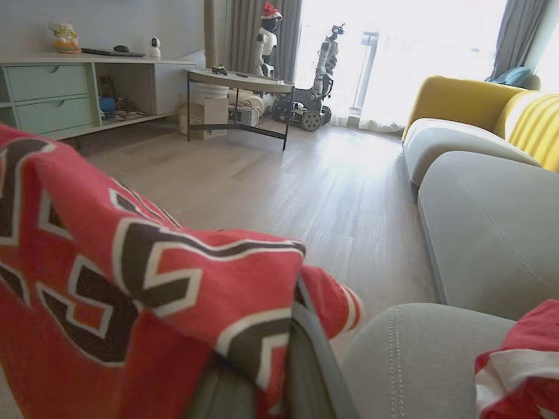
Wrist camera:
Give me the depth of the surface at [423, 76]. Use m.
3.231 m, roughly.
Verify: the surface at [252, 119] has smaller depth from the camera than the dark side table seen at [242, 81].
Nope
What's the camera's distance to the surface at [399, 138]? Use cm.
Close to 324.6 cm.
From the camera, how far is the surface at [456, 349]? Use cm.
Looks like 35.6 cm.
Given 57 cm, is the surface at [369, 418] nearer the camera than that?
Yep
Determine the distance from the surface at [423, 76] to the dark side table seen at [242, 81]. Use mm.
Close to 2189 mm.
